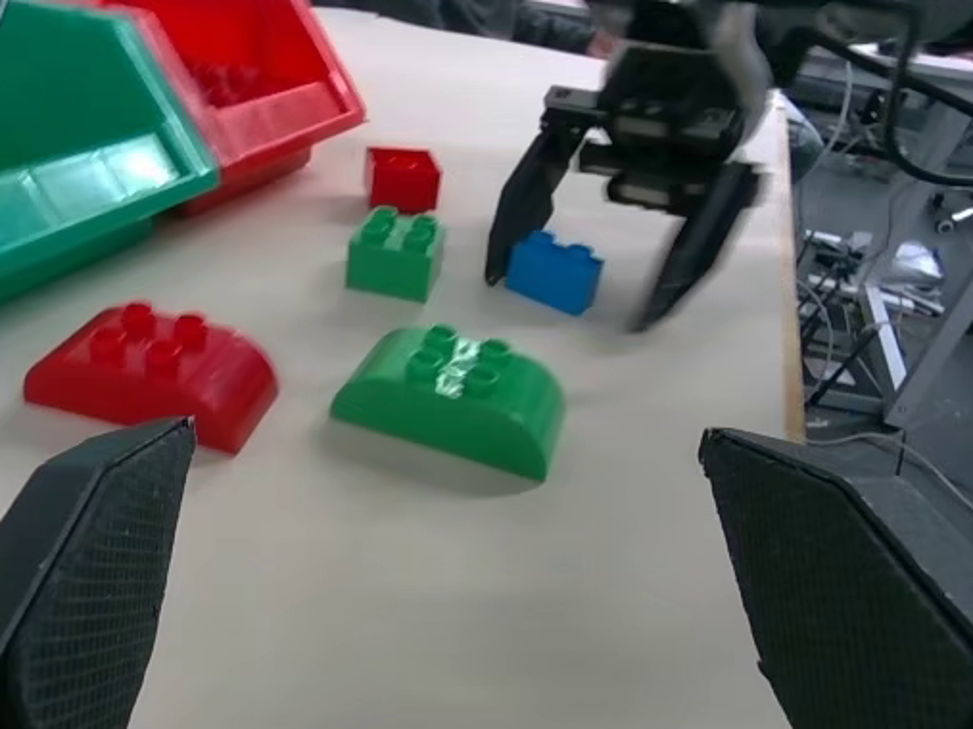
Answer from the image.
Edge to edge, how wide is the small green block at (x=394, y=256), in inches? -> I'd say 1.4 in.
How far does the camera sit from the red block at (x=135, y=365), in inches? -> About 7.9 in.
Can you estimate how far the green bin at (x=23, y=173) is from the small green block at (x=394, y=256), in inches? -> 4.9 in
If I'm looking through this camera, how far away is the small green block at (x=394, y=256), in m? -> 0.279 m, roughly.
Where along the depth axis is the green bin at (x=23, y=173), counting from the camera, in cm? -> Maybe 23.1 cm.
